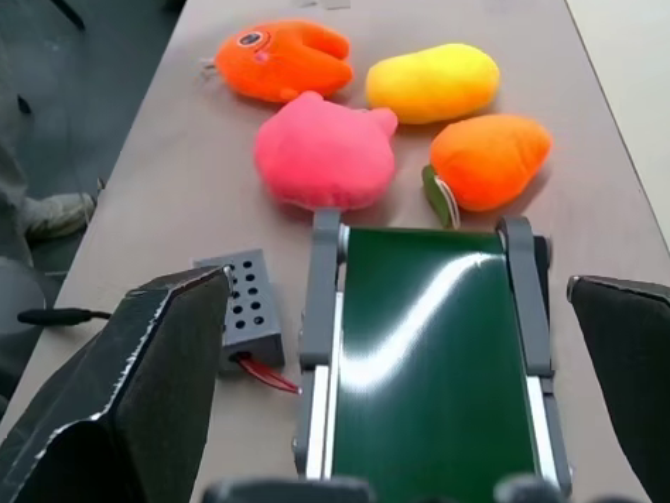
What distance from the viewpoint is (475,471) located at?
208mm

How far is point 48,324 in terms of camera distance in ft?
1.05

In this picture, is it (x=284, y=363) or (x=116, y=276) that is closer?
(x=284, y=363)

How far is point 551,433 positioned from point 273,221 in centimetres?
22.0

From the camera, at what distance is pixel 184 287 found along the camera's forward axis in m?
0.08

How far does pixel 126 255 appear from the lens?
0.36 meters

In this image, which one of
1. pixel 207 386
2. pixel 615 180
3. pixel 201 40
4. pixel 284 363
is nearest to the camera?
pixel 207 386

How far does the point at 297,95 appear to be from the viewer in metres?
0.43

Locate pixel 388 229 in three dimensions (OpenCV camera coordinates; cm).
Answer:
(2.7, -1.1, 28.6)

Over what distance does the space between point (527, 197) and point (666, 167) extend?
12.0 centimetres

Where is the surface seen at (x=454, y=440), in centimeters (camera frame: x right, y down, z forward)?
(4.7, 7.4, 21.6)

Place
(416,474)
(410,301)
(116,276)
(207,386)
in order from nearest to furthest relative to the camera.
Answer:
(207,386) < (416,474) < (410,301) < (116,276)

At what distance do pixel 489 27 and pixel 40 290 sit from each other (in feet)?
1.51

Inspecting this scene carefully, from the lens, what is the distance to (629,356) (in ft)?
0.27

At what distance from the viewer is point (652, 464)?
78 mm

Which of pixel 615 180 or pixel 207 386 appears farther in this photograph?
pixel 615 180

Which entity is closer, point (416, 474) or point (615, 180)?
point (416, 474)

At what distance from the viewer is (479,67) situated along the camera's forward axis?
41.6cm

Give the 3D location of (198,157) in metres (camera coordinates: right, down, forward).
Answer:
(-0.100, -0.069, 0.414)

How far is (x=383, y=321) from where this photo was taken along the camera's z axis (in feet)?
0.82

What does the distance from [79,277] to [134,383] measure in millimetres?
312

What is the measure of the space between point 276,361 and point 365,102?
0.797 feet

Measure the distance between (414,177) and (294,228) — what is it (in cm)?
9.6
